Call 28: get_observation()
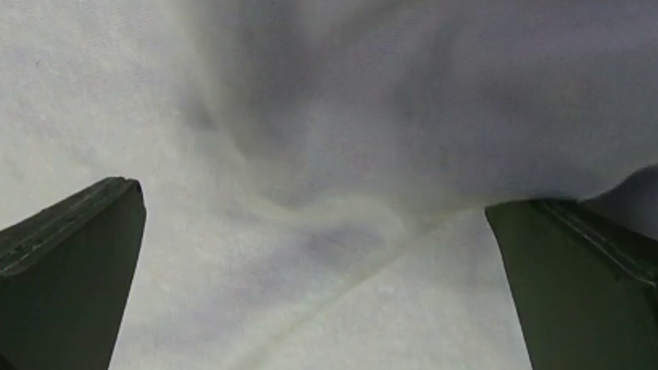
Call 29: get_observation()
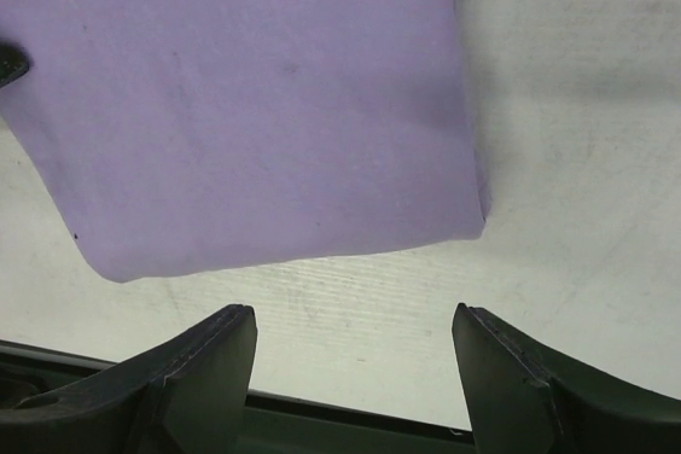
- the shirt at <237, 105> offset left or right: 6 centimetres to the left
